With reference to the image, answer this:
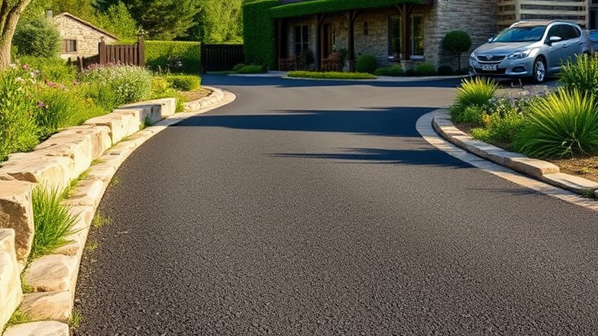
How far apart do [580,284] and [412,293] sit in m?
1.04

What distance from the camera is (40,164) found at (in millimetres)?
5889

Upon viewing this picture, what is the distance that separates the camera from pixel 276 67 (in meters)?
38.9

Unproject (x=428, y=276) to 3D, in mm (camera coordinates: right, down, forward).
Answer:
(798, 668, 4662)

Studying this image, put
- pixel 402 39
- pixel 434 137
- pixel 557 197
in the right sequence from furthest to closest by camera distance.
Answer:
pixel 402 39
pixel 434 137
pixel 557 197

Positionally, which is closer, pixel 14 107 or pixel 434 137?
pixel 14 107

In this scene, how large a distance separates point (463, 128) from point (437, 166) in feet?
10.9

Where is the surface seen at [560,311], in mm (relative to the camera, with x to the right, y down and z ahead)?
(1401, 770, 4060)

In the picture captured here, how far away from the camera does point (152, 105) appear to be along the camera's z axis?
547 inches

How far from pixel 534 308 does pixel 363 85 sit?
67.0 feet

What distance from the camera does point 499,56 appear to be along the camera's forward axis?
21290 millimetres

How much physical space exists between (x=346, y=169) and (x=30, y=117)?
3.67m

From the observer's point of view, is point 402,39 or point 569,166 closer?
point 569,166

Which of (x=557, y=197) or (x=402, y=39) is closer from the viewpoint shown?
(x=557, y=197)

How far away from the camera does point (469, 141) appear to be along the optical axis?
1033 centimetres

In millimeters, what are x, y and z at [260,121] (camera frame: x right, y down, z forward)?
(-730, -879, 13936)

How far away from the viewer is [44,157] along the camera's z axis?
6.30m

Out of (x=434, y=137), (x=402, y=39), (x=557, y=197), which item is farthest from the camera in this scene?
(x=402, y=39)

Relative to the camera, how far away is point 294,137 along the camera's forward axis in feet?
38.1

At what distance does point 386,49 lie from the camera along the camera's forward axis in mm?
32676

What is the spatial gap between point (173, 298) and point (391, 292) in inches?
49.5

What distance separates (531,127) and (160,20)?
52249 mm

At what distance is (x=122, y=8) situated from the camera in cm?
5296
